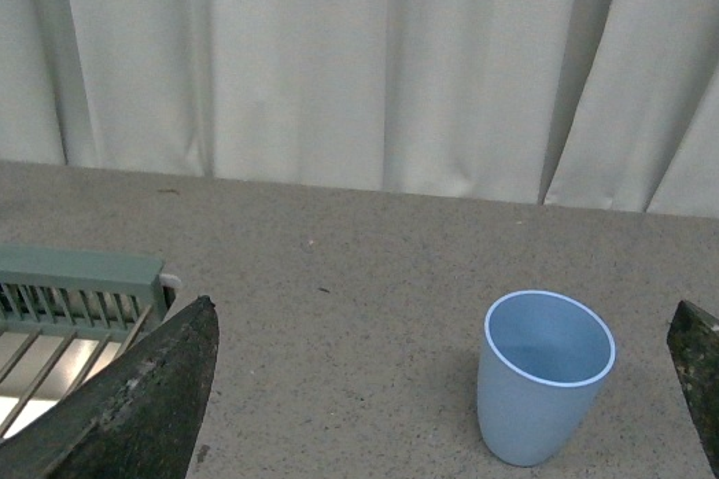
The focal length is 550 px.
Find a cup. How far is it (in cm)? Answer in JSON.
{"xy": [546, 363], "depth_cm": 38.4}
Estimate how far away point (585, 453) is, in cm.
37.9
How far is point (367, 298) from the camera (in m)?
0.496
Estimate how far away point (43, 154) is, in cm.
65.2
